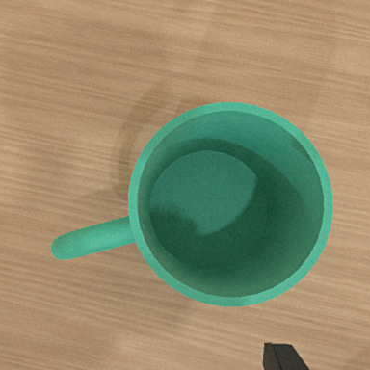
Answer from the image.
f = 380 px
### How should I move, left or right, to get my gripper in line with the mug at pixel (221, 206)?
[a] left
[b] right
[b]

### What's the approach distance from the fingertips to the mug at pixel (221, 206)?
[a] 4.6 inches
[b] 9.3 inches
[a]

